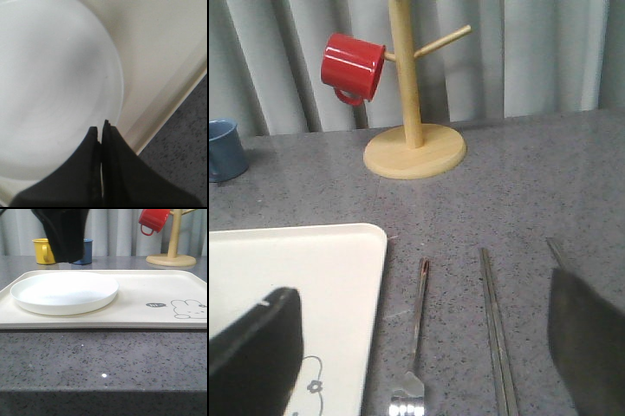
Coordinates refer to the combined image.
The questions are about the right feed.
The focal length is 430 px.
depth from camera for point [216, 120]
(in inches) 24.4 inches from the camera.
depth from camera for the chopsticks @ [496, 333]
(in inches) 14.0 inches from the camera.
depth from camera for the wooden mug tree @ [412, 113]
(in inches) 23.0 inches from the camera.
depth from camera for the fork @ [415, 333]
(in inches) 14.3 inches from the camera.
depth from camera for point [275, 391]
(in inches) 3.9 inches from the camera.
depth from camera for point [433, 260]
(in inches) 17.1 inches from the camera.
